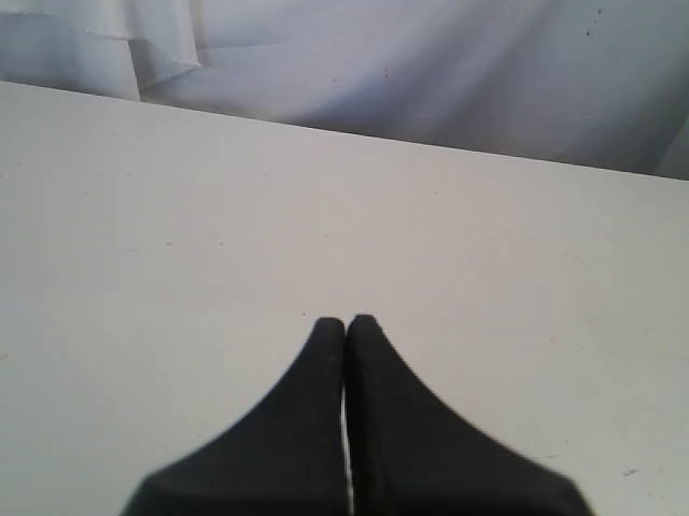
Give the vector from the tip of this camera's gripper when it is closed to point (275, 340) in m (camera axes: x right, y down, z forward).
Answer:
(-0.048, 0.041, 0.245)

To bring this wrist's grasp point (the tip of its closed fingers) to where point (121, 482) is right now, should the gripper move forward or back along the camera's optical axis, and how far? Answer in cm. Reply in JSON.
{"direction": "forward", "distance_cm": 15.2}

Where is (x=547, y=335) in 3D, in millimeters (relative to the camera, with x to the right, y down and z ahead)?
(154, 77, 401)

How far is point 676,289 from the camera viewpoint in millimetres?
468

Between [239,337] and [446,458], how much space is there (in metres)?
0.315

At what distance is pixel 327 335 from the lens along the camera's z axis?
105 millimetres

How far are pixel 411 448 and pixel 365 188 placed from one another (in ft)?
1.648

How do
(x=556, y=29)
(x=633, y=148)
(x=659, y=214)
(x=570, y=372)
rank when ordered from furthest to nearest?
1. (x=633, y=148)
2. (x=556, y=29)
3. (x=659, y=214)
4. (x=570, y=372)

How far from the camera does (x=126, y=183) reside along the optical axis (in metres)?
0.514

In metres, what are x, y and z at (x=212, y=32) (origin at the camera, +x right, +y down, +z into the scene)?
(-0.173, -0.269, 0.711)

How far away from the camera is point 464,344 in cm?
38.2

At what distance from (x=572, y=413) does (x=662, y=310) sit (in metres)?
0.163

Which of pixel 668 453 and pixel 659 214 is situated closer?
pixel 668 453

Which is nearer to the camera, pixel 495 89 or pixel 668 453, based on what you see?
pixel 668 453

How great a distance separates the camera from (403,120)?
30.17 inches

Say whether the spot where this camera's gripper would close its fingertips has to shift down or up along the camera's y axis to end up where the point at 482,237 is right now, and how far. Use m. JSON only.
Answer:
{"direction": "up", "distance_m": 0.029}

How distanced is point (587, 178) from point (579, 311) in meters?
0.269

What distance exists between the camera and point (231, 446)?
0.066 m

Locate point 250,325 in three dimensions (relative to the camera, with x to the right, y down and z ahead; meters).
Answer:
(-0.065, 0.064, 0.374)

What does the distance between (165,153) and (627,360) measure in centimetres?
47.6

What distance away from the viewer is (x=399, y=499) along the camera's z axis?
0.051 meters

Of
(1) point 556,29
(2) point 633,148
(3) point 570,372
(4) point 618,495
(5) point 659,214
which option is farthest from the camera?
(2) point 633,148

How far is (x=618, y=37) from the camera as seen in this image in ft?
2.263

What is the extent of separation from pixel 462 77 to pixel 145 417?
0.597 meters

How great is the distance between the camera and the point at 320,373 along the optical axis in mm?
89

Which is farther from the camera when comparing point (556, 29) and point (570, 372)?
point (556, 29)

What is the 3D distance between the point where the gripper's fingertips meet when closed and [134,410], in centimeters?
23.5
